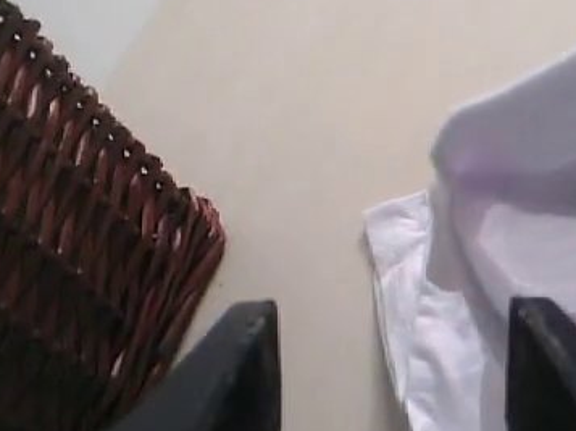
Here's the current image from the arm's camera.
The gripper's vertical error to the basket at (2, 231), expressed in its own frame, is 0.097 metres down.
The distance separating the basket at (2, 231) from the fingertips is 0.312 metres.
